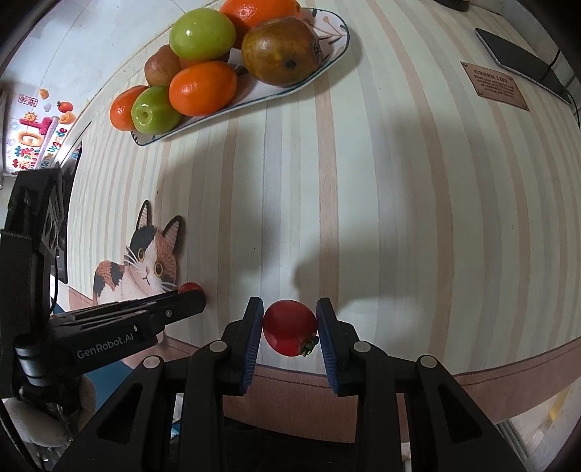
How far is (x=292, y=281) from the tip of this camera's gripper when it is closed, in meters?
0.032

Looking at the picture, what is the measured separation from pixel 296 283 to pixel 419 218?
0.097 m

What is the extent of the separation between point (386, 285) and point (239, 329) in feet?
0.326

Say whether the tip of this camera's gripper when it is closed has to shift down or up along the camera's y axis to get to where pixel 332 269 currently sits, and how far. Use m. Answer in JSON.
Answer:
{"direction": "up", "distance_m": 0.021}

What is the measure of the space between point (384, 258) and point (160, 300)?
0.154 meters

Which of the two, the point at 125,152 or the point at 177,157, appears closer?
the point at 177,157

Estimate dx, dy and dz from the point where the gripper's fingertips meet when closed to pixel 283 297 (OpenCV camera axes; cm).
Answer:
(-0.5, 0.0, 3.1)

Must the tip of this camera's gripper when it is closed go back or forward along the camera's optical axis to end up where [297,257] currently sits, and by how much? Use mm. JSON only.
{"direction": "forward", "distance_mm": 29}

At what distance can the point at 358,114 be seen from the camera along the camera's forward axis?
0.478 feet

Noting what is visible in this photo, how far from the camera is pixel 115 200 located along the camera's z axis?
0.832 feet

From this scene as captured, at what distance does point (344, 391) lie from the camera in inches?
2.42

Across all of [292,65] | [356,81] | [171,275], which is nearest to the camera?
[292,65]

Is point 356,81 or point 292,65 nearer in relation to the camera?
point 292,65

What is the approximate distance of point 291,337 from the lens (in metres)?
0.103

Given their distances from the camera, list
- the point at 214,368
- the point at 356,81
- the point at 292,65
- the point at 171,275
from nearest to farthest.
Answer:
the point at 214,368 → the point at 292,65 → the point at 356,81 → the point at 171,275

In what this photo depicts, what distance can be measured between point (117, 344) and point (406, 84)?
25.9 cm

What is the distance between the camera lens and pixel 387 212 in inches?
5.46

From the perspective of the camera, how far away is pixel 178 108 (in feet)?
0.497

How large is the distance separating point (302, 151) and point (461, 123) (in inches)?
5.32

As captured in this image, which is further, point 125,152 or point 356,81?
point 125,152

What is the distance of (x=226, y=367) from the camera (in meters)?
0.068

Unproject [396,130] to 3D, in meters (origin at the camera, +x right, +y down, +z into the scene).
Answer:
(0.080, -0.086, 0.136)

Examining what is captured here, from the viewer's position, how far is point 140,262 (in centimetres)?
22.1

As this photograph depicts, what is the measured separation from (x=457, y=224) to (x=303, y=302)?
124 mm

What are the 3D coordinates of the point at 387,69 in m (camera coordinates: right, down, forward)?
(0.087, -0.157, 0.136)

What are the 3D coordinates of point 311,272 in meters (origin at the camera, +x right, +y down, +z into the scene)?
(0.016, 0.017, 0.155)

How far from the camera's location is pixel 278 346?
10.7cm
